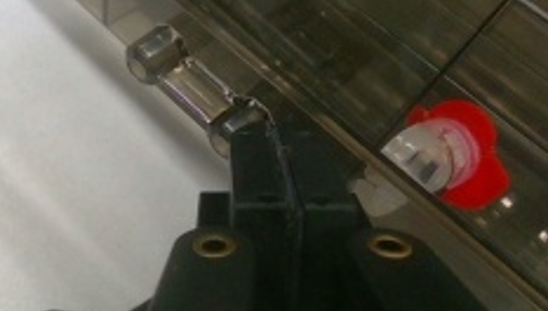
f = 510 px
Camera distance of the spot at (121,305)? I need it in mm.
160
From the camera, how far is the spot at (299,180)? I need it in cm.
8.4
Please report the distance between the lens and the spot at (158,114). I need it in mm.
199
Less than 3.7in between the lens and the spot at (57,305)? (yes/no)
No.
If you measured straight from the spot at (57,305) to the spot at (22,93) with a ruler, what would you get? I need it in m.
0.082
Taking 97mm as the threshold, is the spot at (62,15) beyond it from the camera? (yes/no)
Yes.
